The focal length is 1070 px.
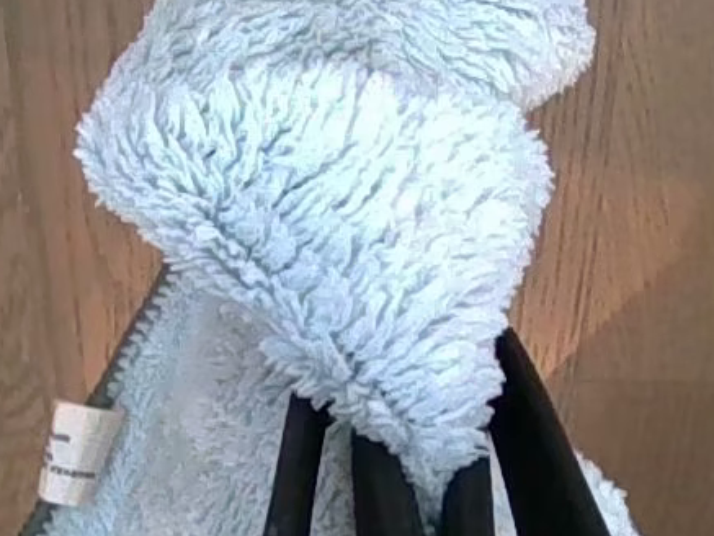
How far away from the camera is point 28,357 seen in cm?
49.7

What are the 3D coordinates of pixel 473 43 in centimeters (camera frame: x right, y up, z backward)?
(1.4, 2.7, -13.3)

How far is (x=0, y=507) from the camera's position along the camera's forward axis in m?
0.522

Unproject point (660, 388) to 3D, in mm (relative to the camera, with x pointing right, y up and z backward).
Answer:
(144, -58, -513)

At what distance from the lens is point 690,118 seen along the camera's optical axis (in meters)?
0.472

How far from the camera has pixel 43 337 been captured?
49.4 centimetres

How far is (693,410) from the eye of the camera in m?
0.516

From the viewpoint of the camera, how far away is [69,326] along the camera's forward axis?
1.617 feet

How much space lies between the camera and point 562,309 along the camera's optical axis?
50.0 centimetres

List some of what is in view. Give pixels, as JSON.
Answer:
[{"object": "cloth", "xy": [332, 157]}]

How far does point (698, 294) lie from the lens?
49.8 centimetres
